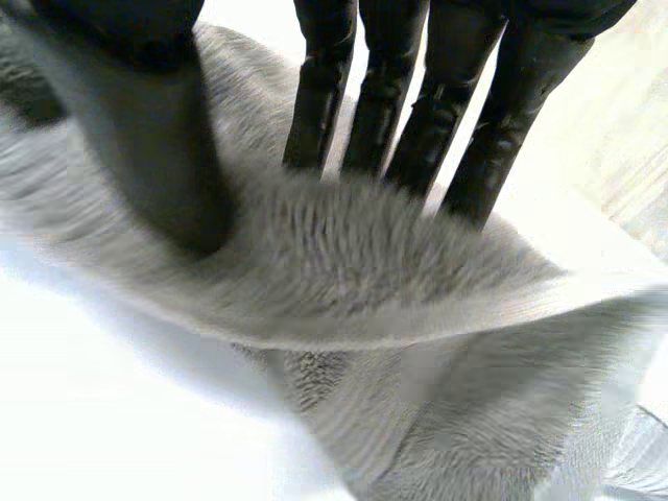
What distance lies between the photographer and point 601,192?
0.594 m

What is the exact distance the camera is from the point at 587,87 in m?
0.602

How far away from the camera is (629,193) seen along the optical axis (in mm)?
567

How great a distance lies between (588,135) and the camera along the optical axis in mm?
606

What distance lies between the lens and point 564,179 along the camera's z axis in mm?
635

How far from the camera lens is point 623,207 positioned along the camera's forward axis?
1.883 feet

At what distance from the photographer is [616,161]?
0.578 m

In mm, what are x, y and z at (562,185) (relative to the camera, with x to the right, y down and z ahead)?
(361, -96, 636)

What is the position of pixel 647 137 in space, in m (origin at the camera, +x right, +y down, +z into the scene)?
(0.427, -0.148, 0.548)

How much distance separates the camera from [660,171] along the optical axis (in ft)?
1.770

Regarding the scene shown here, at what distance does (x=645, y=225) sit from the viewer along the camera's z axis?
21.83 inches

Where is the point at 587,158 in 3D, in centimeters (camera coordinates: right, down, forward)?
(38.3, -13.3, 60.9)
